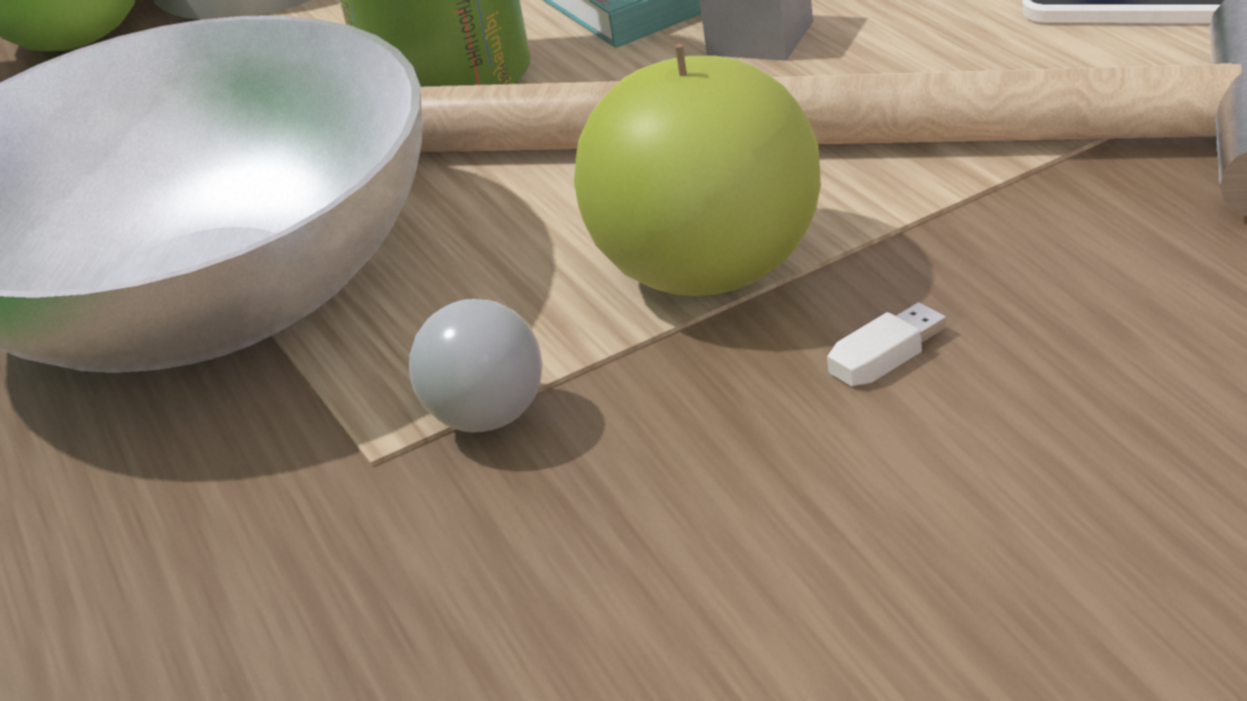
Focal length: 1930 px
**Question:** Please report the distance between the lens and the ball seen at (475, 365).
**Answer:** ~22.2 inches

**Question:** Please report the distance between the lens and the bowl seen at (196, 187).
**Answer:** ~28.4 inches

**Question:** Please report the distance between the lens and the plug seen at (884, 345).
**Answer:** ~23.1 inches

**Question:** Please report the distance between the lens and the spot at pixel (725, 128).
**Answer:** ~23.2 inches

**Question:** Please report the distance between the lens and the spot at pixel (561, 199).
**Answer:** ~27.5 inches

